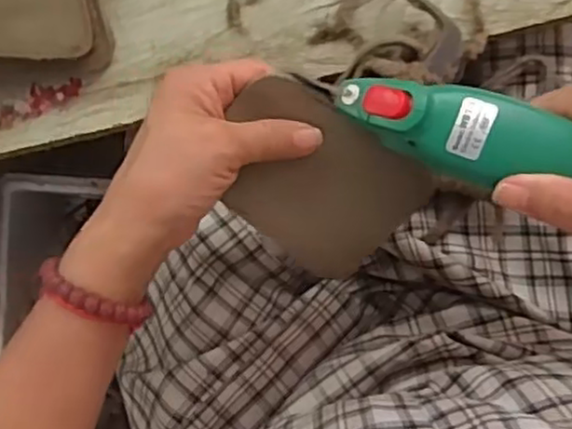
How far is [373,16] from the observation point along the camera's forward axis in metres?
0.457

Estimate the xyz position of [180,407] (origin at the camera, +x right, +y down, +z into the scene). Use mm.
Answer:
(-73, 132, 457)

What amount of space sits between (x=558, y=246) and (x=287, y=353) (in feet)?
0.642

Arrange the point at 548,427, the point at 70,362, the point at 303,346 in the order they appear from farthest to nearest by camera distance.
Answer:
1. the point at 303,346
2. the point at 70,362
3. the point at 548,427

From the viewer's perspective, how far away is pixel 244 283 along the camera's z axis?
1.617 ft

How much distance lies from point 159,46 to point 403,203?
210 millimetres

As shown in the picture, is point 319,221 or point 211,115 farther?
point 319,221

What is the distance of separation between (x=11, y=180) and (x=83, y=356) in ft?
2.148

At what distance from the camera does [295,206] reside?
38.0cm

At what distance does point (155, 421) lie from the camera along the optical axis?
18.37 inches

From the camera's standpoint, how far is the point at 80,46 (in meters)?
0.457

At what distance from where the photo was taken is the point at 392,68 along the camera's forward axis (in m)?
0.434

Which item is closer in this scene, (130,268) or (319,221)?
(130,268)

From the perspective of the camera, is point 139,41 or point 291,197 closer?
point 291,197

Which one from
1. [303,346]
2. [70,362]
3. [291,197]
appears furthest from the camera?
[303,346]

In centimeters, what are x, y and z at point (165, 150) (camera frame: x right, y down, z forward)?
(-5.7, -3.0, 32.4)

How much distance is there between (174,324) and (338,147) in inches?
8.05

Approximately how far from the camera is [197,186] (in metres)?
0.329

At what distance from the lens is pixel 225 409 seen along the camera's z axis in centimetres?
46.2

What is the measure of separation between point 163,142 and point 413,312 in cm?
25.4

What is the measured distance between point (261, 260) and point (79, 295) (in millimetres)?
176

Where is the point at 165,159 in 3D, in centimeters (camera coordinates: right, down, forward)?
(-5.7, -2.5, 32.3)

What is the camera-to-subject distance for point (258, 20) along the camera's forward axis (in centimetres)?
46.5
